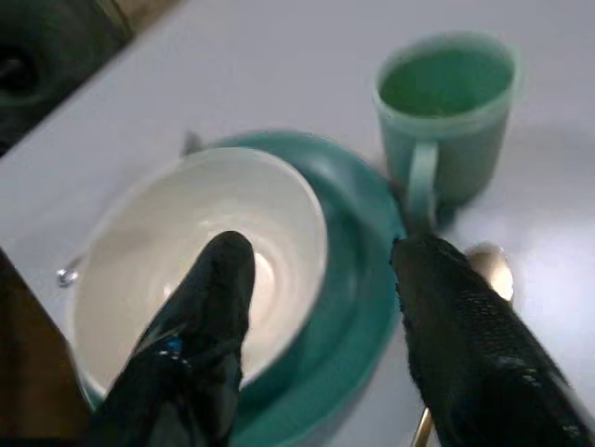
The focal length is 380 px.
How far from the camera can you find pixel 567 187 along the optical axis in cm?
23.9

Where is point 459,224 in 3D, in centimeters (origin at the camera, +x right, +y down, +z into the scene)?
(10.7, 0.3, 24.7)

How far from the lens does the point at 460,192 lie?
0.788 feet

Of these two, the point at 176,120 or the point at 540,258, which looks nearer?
the point at 540,258

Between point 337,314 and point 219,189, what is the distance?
11.2 centimetres

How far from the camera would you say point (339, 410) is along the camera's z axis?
20.9 centimetres

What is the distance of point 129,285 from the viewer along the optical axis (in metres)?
0.243

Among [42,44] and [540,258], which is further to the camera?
[42,44]

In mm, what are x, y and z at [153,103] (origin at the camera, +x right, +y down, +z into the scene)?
(-166, -134, 437)

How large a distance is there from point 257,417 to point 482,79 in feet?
0.769

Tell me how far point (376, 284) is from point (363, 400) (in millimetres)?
64

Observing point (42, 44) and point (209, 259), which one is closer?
point (209, 259)

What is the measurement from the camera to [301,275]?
224mm

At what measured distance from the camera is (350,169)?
256mm

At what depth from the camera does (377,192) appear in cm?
24.0

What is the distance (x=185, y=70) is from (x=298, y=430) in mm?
416

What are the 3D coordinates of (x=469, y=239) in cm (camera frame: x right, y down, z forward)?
(11.1, 1.3, 24.1)

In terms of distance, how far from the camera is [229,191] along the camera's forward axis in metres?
0.254

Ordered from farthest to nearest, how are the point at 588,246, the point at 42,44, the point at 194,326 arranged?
the point at 42,44 → the point at 588,246 → the point at 194,326

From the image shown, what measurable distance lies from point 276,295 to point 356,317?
0.051 m

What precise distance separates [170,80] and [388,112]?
34.2 cm

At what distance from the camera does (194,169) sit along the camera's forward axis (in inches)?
9.82

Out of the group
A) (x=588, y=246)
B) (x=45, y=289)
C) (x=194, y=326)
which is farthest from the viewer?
(x=45, y=289)
